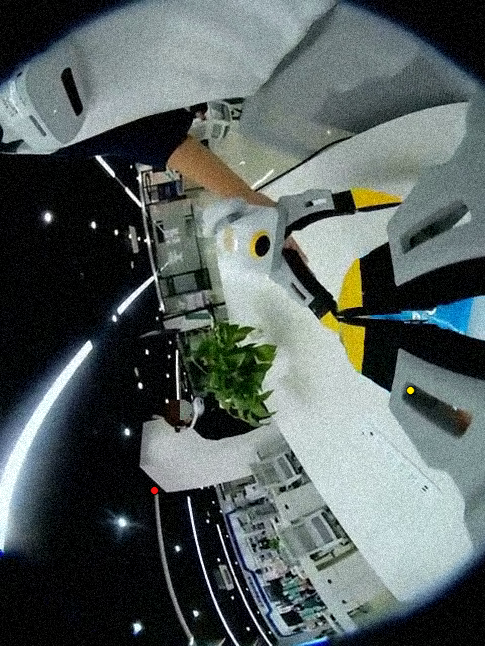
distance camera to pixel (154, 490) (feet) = 8.9
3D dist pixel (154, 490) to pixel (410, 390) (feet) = 14.5
